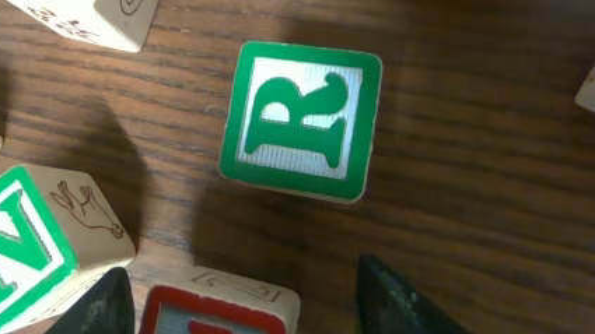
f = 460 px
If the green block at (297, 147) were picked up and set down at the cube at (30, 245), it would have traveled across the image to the left.
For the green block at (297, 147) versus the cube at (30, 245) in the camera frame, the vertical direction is up.
